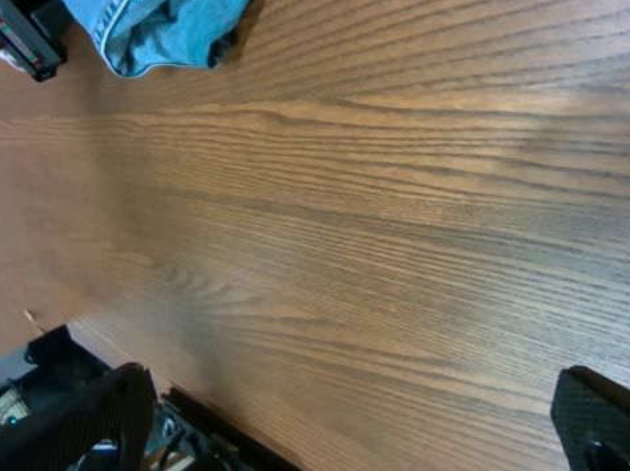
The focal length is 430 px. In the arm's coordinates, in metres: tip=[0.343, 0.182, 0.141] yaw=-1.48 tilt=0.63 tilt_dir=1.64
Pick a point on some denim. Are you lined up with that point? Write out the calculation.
Denim: at (153, 29)
Spot straight below the gripper: (539, 199)
Gap right in the picture ≈ -0.255 m
Gap up in the picture ≈ 0.076 m
Picture right, in the arm's axes = (cos(yaw), sin(yaw)) = (cos(-1.48), sin(-1.48)) = (0.091, -0.996)
Picture up, in the arm's axes = (-sin(yaw), cos(yaw)) = (0.996, 0.091)
Move = gap right · picture right + gap up · picture up = -0.255 · (0.091, -0.996) + 0.076 · (0.996, 0.091) = (0.052, 0.261) m
Target = tip + move = (0.343, 0.182) + (0.052, 0.261) = (0.395, 0.443) m
Distance to move = √(0.052² + 0.261²) = 0.266 m
Lined up (within 0.02 m)? 0.266 ≥ 0.02, so no
